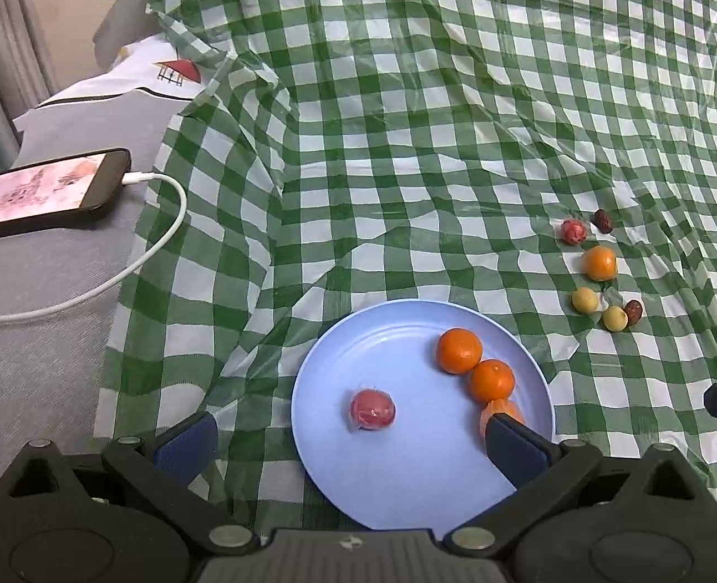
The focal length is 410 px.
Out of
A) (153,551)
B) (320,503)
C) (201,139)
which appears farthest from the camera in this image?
(201,139)

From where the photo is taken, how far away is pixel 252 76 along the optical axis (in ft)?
1.327

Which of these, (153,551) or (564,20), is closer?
(153,551)

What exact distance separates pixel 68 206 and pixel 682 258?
0.656 m

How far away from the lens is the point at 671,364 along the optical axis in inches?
13.08

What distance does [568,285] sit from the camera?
0.402 meters

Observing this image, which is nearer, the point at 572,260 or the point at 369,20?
the point at 572,260

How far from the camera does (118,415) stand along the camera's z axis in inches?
7.60

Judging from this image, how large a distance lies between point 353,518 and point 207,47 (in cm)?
50.1

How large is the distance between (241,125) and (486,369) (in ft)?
1.165

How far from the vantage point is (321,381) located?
1.013 ft

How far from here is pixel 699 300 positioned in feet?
1.263

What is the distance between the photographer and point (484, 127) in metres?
0.522

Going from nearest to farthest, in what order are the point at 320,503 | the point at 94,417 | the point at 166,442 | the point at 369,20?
the point at 166,442
the point at 94,417
the point at 320,503
the point at 369,20

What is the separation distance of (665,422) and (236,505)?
0.371 meters

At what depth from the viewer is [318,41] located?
0.494 m

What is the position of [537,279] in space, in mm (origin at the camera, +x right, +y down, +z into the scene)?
(188, -15, 407)

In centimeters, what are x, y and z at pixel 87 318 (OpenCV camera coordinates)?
(-15.8, 1.4, 20.3)

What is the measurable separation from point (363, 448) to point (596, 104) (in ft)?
2.017

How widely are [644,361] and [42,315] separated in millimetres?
482

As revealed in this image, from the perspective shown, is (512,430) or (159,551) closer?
(159,551)

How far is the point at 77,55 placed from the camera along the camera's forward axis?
64.3cm

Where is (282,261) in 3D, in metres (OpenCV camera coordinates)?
(-0.077, -0.031, 0.414)
